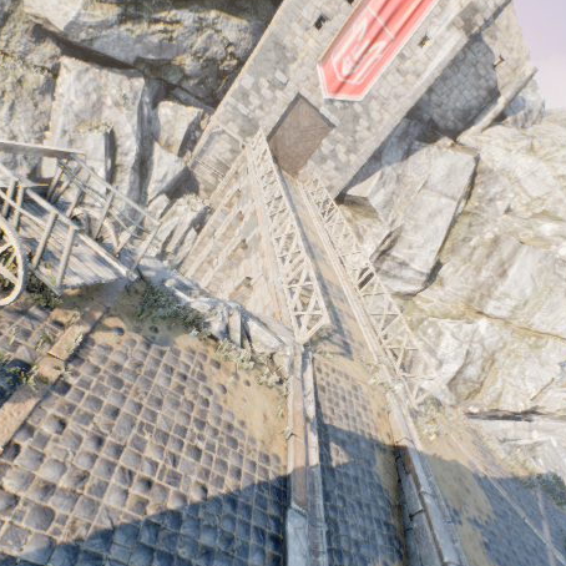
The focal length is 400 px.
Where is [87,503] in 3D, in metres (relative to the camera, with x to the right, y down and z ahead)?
(-2.13, 2.40, 4.21)

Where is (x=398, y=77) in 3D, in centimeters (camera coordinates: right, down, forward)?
(664, -1176, 2377)

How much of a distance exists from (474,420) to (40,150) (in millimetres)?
22498

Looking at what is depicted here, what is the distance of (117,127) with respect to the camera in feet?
71.5

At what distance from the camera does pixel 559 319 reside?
77.3 ft

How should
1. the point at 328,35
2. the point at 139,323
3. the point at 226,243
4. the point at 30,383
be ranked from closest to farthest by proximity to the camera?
the point at 30,383 < the point at 139,323 < the point at 226,243 < the point at 328,35

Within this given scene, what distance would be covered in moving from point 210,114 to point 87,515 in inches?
984

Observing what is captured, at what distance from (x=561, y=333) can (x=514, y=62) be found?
17.8 meters

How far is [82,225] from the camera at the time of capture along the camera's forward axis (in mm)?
7562

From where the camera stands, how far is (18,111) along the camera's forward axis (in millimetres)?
20111

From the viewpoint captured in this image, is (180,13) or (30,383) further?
(180,13)

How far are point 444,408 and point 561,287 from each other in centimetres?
1626

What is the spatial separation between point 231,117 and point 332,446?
67.5 ft

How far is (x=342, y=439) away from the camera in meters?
8.73

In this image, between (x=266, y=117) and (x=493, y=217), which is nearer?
(x=266, y=117)

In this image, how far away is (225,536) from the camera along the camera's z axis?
491 cm

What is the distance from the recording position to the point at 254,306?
12.9 meters

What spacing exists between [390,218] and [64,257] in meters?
25.3

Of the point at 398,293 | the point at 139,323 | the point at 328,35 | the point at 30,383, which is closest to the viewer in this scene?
the point at 30,383

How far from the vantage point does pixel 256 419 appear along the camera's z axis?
6.93 metres

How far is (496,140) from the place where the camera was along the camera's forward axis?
28.1 m

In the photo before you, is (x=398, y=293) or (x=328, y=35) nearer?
(x=328, y=35)

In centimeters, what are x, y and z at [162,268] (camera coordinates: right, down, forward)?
(-250, -28, 830)
